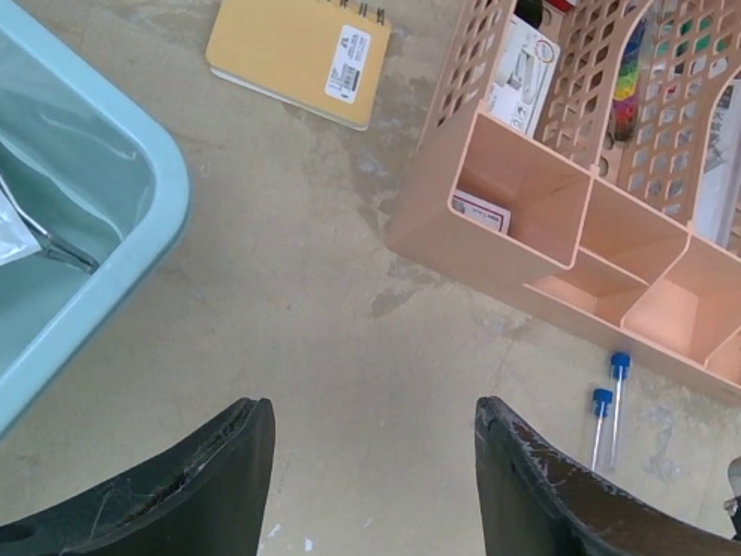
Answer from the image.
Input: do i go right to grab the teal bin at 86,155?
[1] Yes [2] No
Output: [2] No
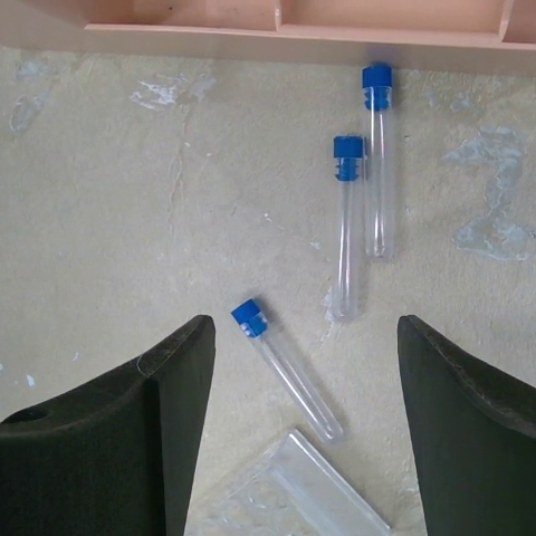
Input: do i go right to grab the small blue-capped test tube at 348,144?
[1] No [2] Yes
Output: [2] Yes
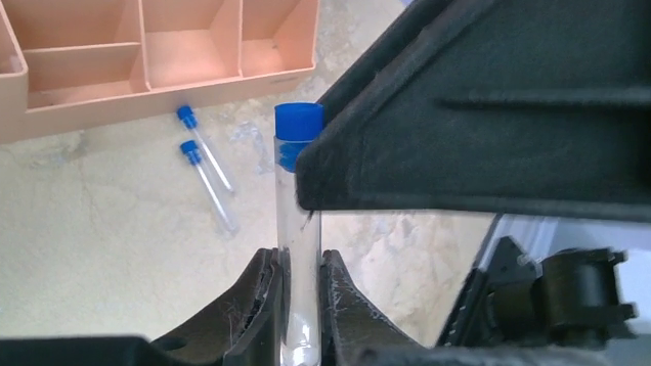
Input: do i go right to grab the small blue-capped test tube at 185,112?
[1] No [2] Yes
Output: [1] No
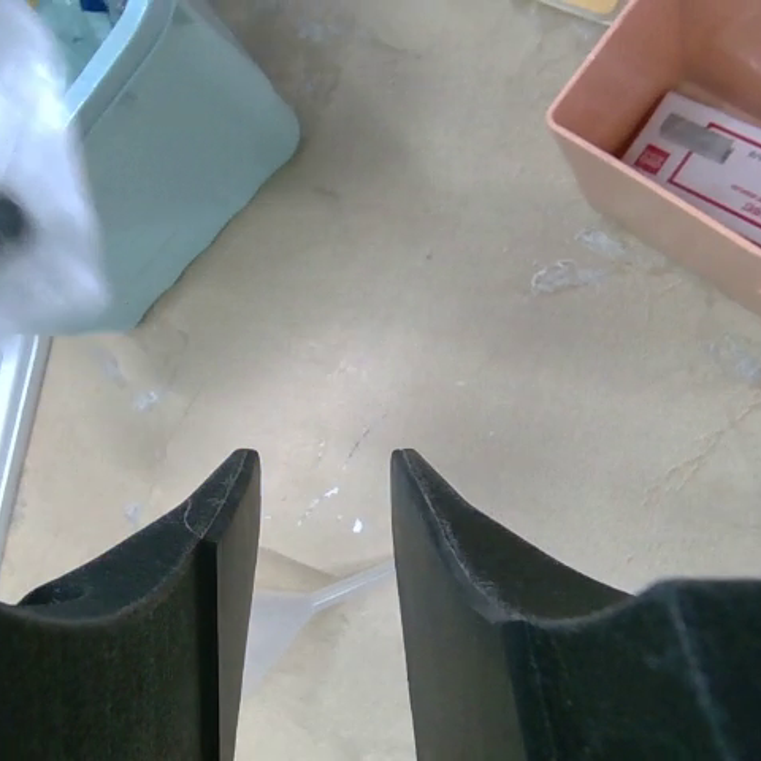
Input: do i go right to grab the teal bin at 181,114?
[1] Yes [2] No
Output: [2] No
